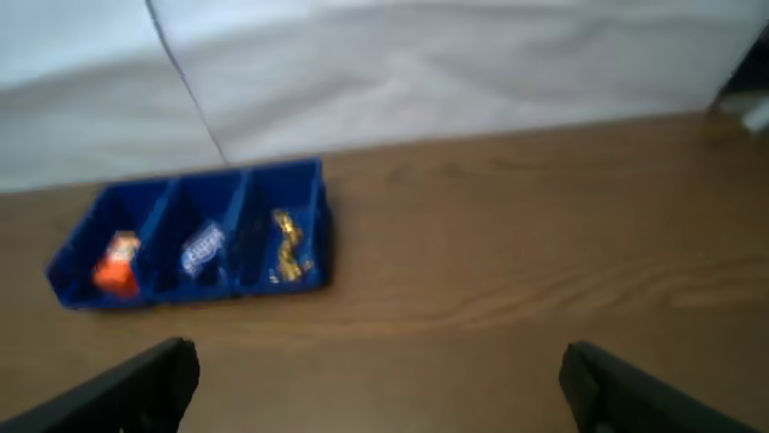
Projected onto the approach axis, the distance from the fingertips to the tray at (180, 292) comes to 27.1 centimetres.
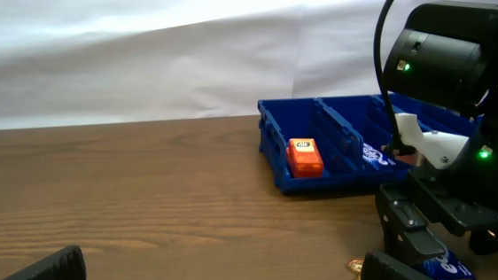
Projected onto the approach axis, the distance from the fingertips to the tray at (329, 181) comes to 25.9 centimetres.
